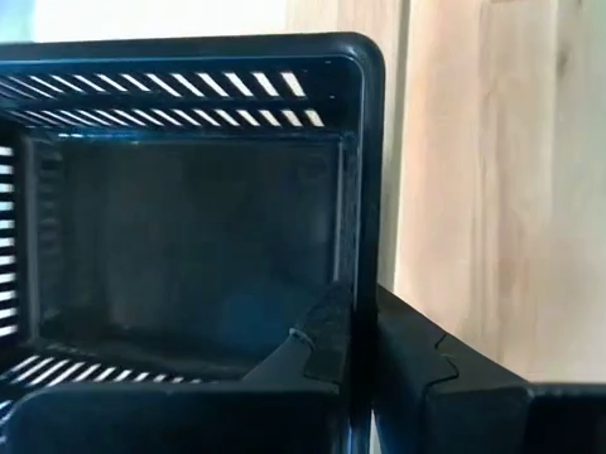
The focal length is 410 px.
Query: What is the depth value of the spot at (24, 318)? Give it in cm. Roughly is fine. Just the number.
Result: 21
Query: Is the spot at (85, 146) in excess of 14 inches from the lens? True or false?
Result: false
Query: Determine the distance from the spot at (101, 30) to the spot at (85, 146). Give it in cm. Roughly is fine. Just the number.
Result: 27
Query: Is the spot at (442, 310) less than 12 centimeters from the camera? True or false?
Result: false
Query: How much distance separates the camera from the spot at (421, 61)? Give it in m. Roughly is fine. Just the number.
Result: 0.28
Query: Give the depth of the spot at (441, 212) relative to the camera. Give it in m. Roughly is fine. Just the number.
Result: 0.27
